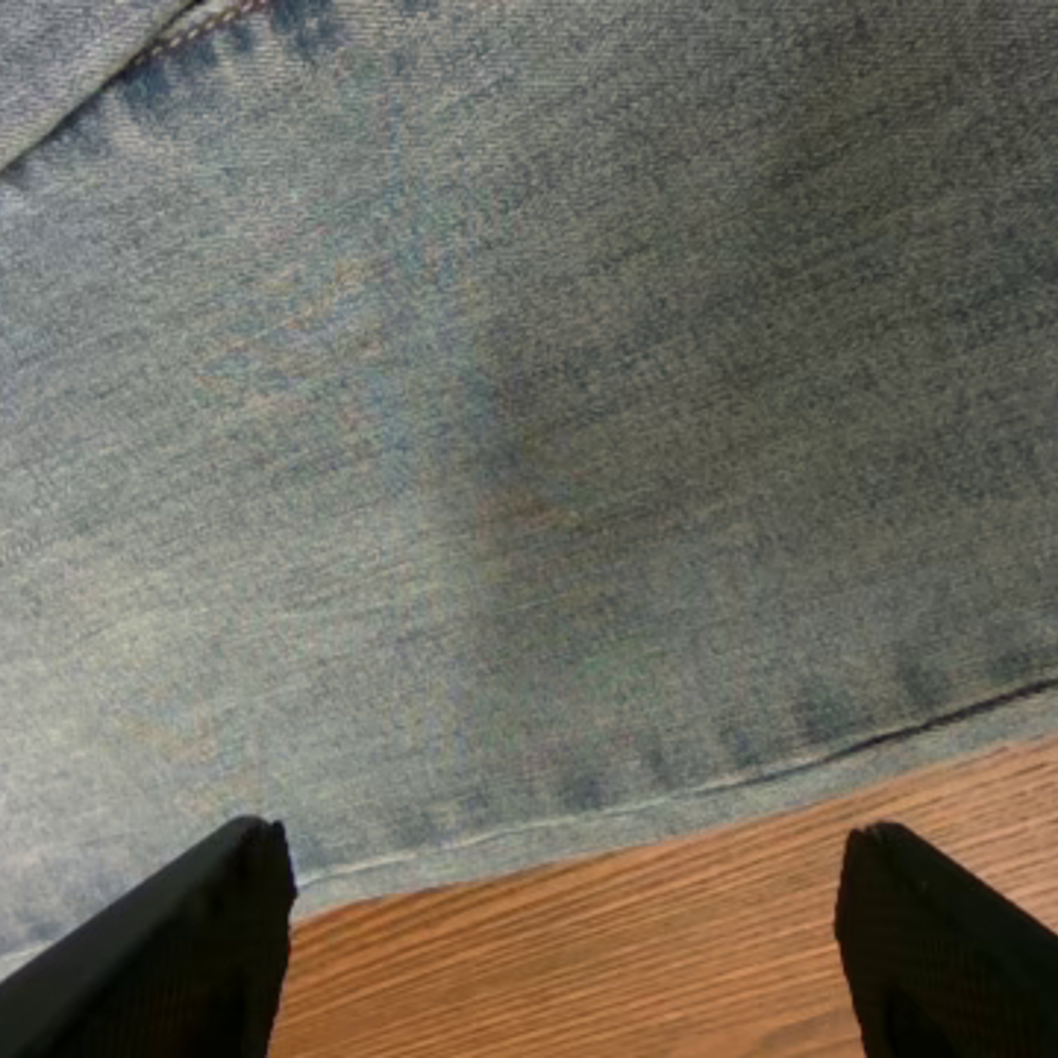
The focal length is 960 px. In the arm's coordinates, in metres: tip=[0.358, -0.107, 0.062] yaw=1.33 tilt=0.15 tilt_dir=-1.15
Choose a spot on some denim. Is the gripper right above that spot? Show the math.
Denim: at (565, 424)
Going straight down, the gripper lands at: (614, 532)
Offset right in the image ≈ -0.009 m
Offset up in the image ≈ 0.018 m
Image right, in the arm's axes = (cos(yaw), sin(yaw)) = (cos(1.33), sin(1.33)) = (0.238, 0.971)
Image up, in the arm's axes = (-sin(yaw), cos(yaw)) = (-0.971, 0.238)
Move = offset right × image right + offset up × image up = -0.009 × (0.238, 0.971) + 0.018 × (-0.971, 0.238) = (-0.020, -0.004) m
Goal = tip + move = (0.358, -0.107) + (-0.020, -0.004) = (0.338, -0.111) m
Length of the move = √((-0.020)² + (-0.004)²) = 0.02040 m
Lined up (within 0.02 m)? 0.02040 ≥ 0.02, so no
